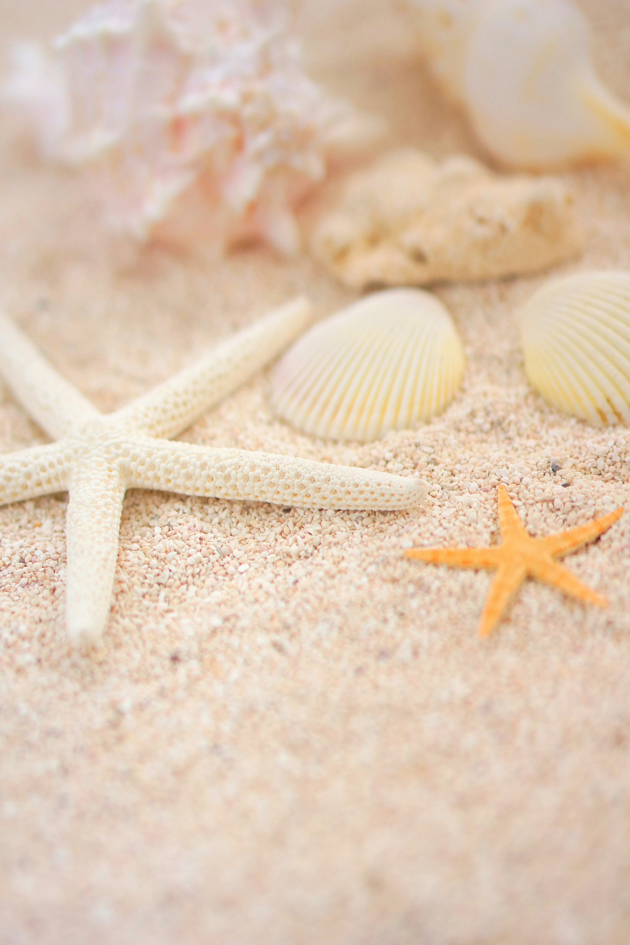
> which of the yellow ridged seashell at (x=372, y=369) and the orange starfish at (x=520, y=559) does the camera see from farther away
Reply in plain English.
As for the yellow ridged seashell at (x=372, y=369) and the orange starfish at (x=520, y=559), the farther away is the yellow ridged seashell.
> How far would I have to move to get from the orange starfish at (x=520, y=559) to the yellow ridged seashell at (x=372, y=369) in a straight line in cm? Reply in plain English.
The distance separating the orange starfish at (x=520, y=559) and the yellow ridged seashell at (x=372, y=369) is roughly 4.7 cm.
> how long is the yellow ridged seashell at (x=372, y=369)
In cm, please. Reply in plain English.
In the real world, the longest dimension of the yellow ridged seashell at (x=372, y=369) is about 3.4 cm.
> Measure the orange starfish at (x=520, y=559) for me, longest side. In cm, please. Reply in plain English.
The length of the orange starfish at (x=520, y=559) is about 3.1 cm.
